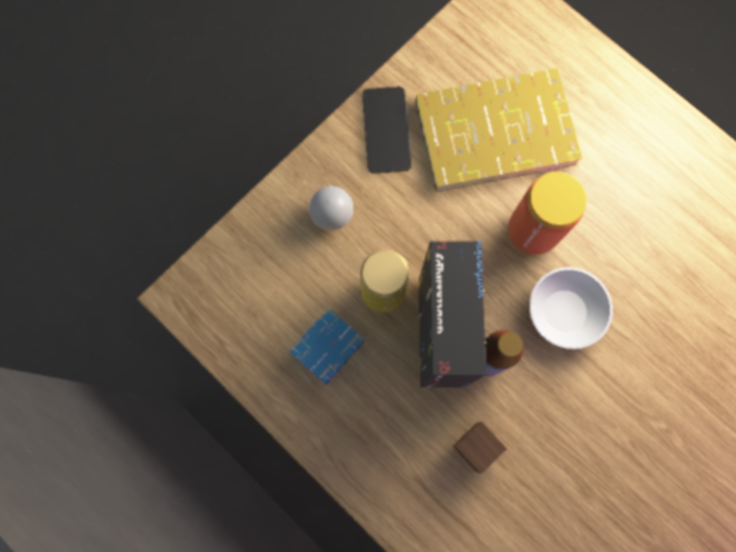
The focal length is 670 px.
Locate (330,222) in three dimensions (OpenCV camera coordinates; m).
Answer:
(-0.054, -0.078, 0.991)

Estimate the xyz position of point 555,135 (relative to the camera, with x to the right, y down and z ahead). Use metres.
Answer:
(0.289, -0.217, 1.051)

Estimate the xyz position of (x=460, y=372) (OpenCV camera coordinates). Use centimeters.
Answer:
(10.9, 11.3, 78.9)

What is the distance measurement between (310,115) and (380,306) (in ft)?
3.363

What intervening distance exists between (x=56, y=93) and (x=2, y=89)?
152 mm

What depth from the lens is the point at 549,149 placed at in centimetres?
104.6

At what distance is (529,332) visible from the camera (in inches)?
39.55

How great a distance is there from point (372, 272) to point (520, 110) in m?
0.378

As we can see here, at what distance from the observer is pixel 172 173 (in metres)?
1.814

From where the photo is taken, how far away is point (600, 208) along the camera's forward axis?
1050 mm

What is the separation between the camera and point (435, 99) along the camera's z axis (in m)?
1.066

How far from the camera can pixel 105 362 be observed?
5.565ft

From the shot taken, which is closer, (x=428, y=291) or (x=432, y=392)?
(x=428, y=291)

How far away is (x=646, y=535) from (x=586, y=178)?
535 mm

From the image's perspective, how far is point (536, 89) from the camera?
106.9 centimetres

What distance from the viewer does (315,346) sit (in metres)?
0.971

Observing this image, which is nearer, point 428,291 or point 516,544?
point 428,291

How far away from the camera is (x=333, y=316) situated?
0.982 m

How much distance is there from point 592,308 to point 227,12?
1416mm

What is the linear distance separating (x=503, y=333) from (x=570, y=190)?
8.48 inches
